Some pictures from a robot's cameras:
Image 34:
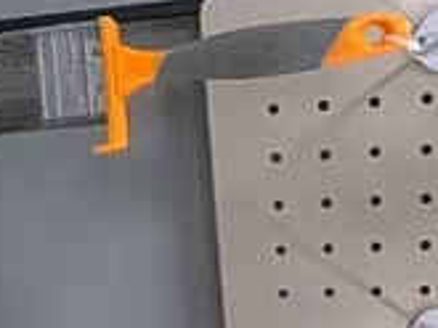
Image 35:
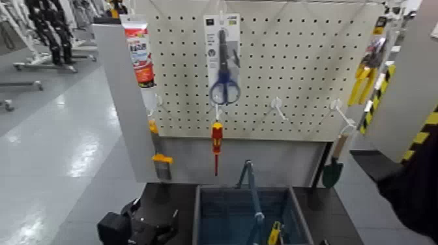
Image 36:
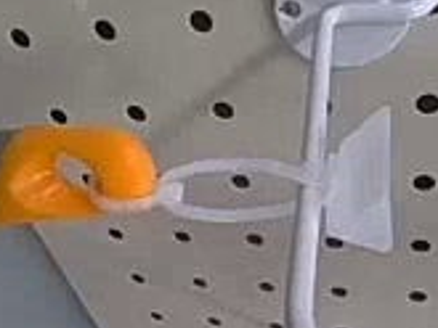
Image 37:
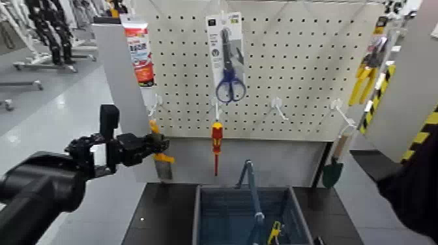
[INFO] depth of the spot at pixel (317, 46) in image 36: 13 cm.
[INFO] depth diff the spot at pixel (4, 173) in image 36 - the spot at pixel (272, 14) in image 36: -4 cm.
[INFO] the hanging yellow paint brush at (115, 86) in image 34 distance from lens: 29 cm.
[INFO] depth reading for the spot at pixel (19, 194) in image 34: 40 cm.
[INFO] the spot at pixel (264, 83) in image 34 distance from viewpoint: 35 cm.
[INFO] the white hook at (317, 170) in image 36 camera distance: 10 cm.
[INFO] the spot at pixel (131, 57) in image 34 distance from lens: 29 cm.
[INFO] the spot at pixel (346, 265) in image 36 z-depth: 21 cm.
